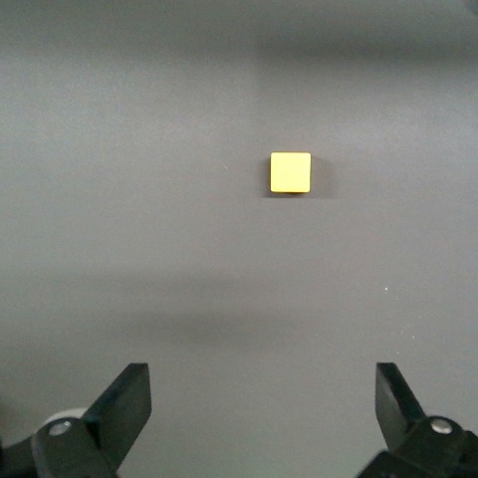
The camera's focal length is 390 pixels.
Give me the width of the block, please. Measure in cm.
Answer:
About 4.9 centimeters.
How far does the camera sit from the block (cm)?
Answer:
About 48.6 centimeters.
